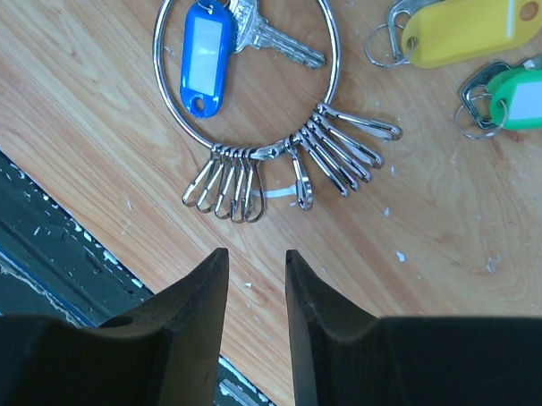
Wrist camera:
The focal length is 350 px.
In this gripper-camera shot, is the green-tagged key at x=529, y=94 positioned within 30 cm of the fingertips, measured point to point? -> yes
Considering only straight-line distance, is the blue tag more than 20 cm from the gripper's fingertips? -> no
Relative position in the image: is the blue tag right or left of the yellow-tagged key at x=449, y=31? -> left
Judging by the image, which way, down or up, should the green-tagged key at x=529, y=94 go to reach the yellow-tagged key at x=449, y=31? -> up
